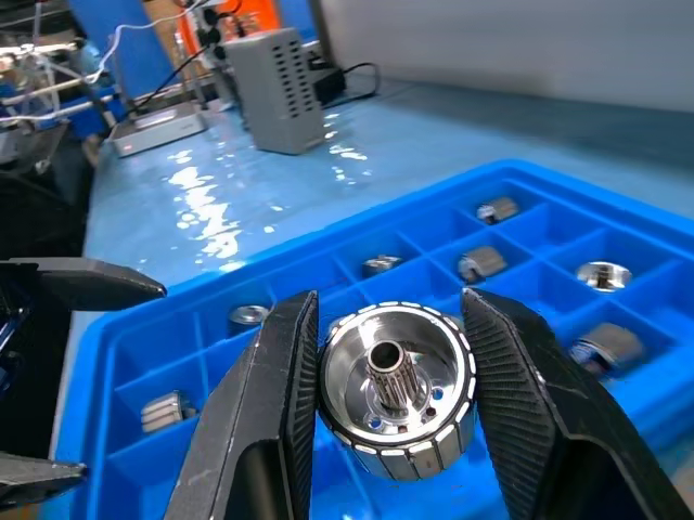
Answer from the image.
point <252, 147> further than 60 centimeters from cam Yes
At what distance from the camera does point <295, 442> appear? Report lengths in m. Looks like 0.062 meters.
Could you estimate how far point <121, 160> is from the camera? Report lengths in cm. I'd say 91.1 centimeters.
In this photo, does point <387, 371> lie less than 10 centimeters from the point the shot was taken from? Yes
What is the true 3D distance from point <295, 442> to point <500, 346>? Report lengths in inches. Just about 1.6 inches.
